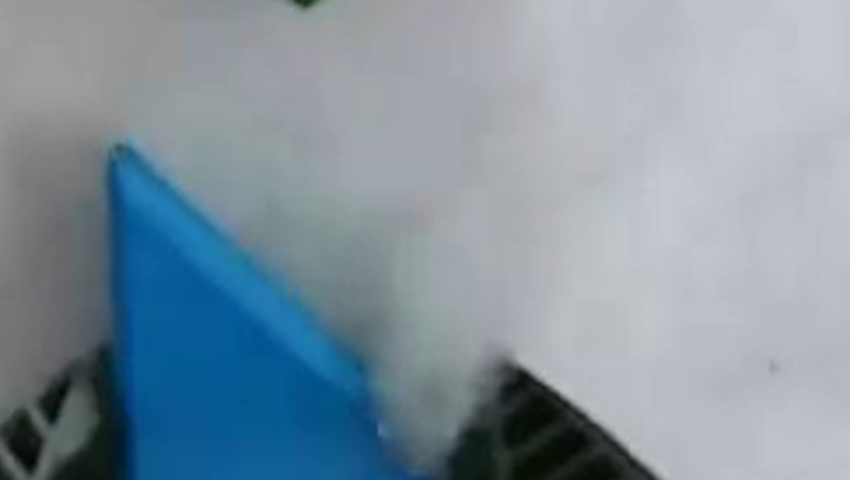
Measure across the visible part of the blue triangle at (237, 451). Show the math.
True span ≈ 2.0 cm
Endpoints: (119, 455), (391, 446)
Apparent span = √((391 − 119)² + (455 − 446)²) = 272 px
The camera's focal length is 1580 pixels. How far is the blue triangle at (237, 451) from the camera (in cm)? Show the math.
Distance from the camera = focal length × true span ÷ apparent span = 1580 × 2.0 ÷ 272 = 11.6 cm
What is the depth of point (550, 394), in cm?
11.3
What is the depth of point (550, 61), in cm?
11.5
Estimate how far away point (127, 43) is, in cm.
11.3
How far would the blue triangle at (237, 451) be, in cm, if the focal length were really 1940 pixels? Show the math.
Distance from the camera = focal length × true span ÷ apparent span = 1940 × 2.0 ÷ 272 = 14.3 cm
